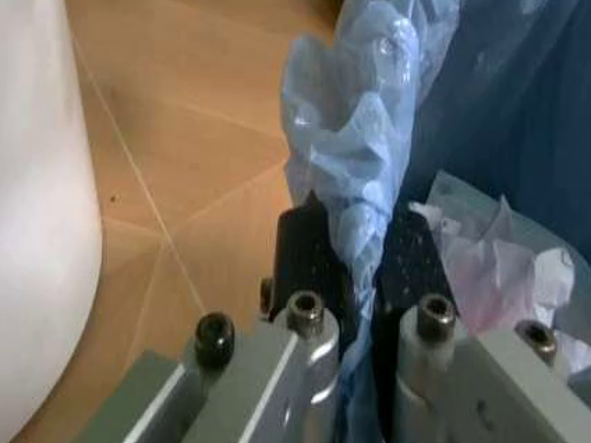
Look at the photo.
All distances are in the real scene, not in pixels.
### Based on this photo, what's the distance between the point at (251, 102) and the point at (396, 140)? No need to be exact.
around 51 cm

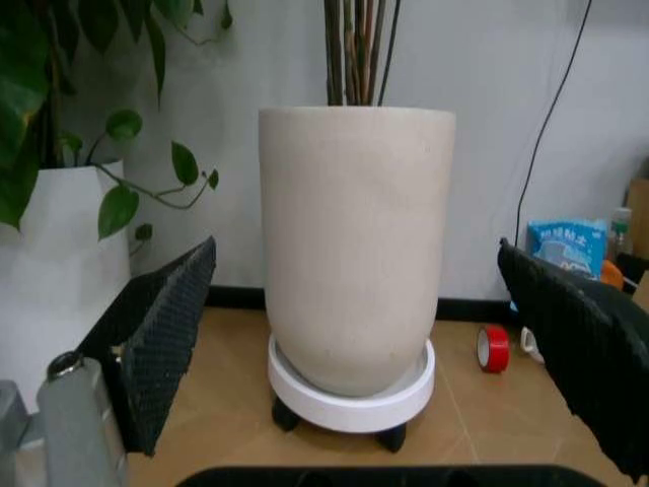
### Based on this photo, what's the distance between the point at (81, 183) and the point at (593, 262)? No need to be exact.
around 133 cm

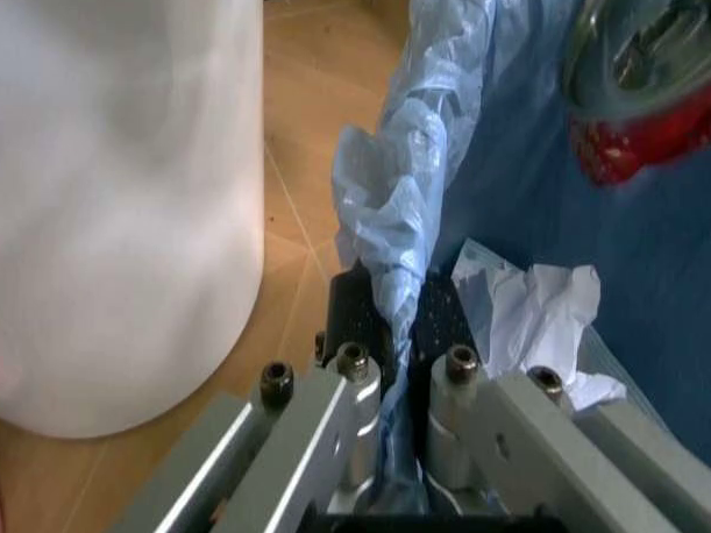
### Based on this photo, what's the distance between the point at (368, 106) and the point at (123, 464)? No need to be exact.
around 54 cm

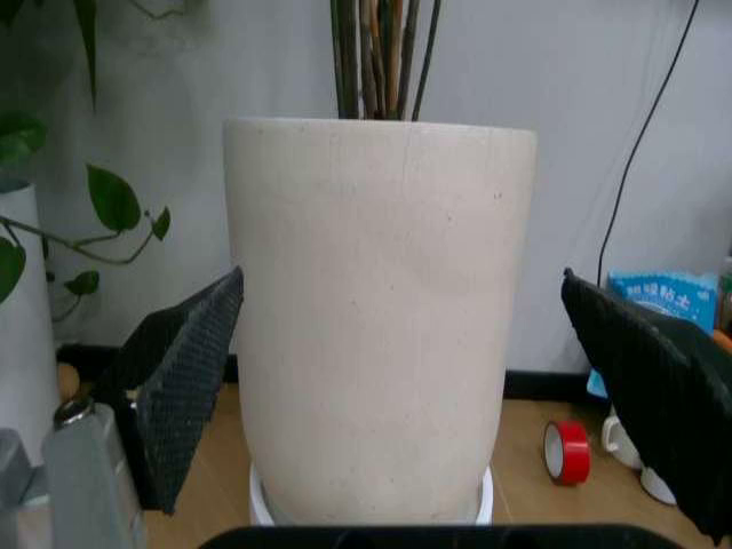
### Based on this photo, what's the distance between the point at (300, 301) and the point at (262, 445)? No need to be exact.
around 18 cm

